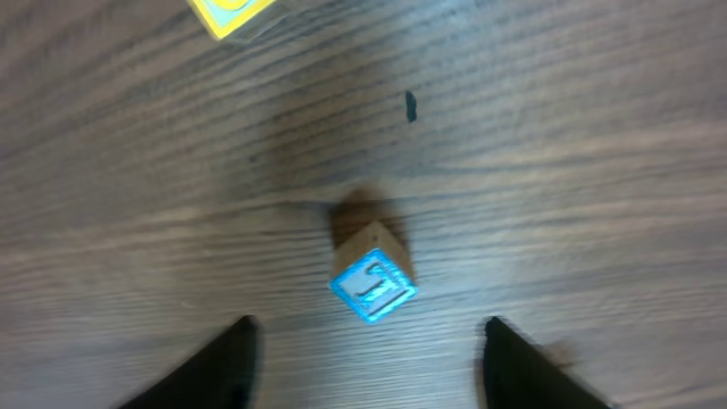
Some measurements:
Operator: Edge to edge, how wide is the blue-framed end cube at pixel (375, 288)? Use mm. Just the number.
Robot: 30
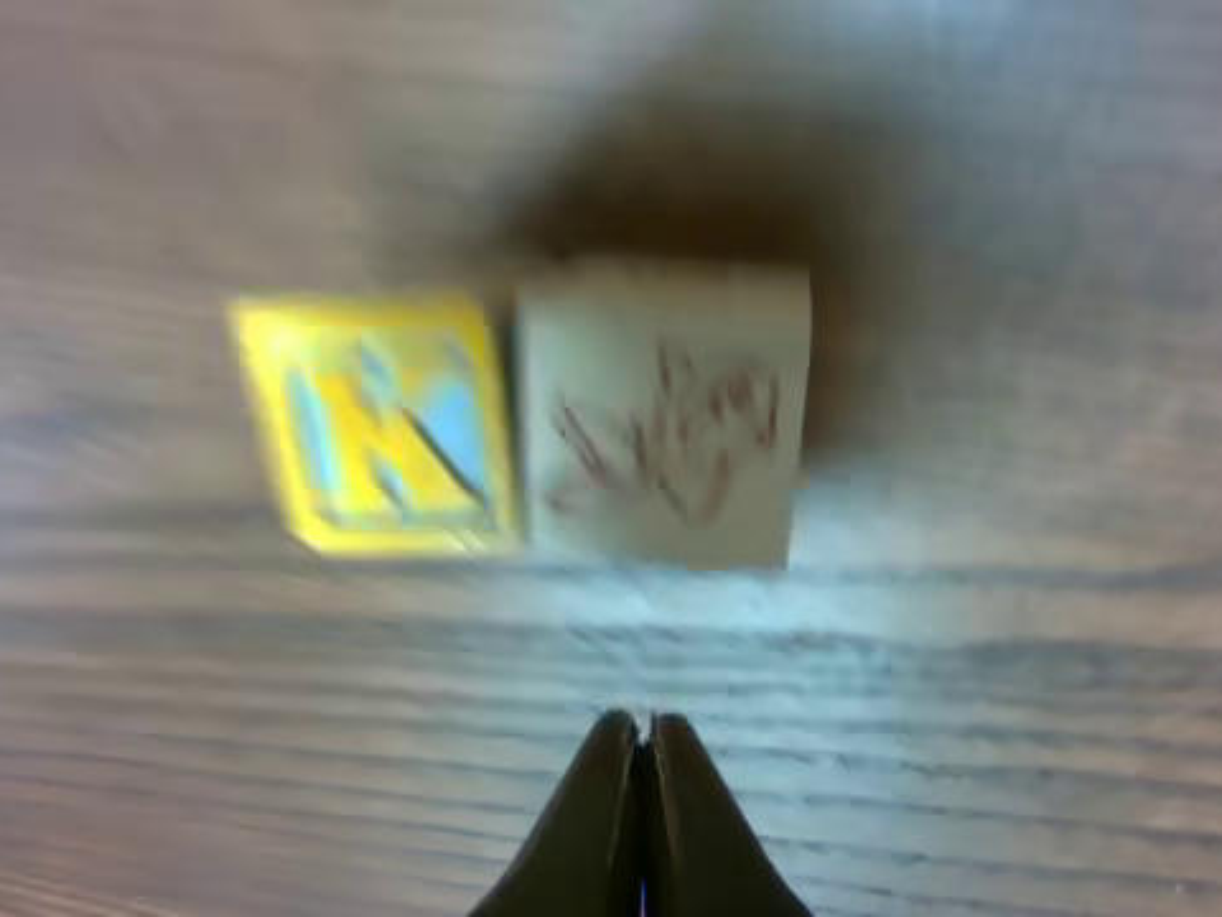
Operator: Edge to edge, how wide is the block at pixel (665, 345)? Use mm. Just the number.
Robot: 30
